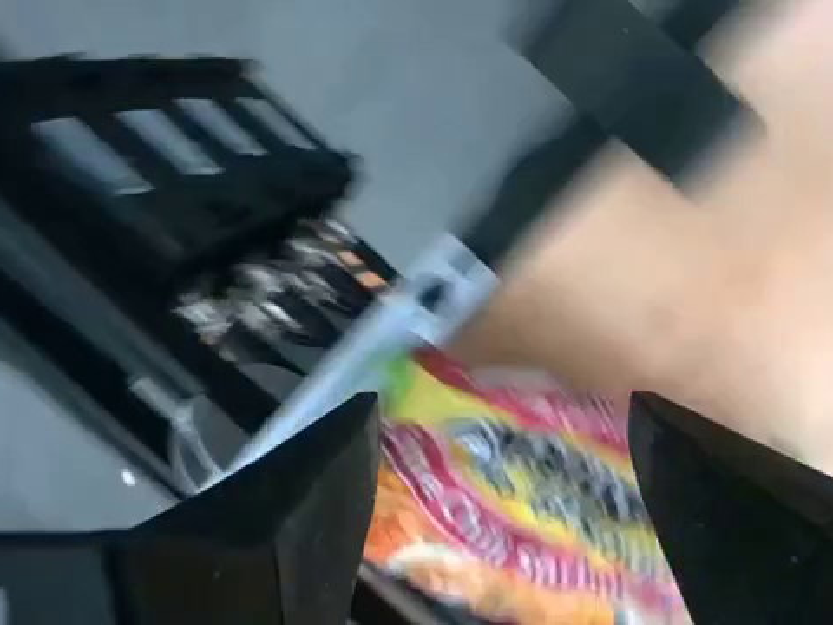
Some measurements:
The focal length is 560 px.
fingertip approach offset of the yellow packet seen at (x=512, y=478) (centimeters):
3
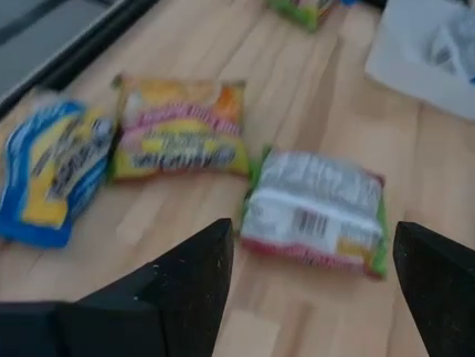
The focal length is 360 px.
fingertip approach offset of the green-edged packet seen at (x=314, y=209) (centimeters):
18
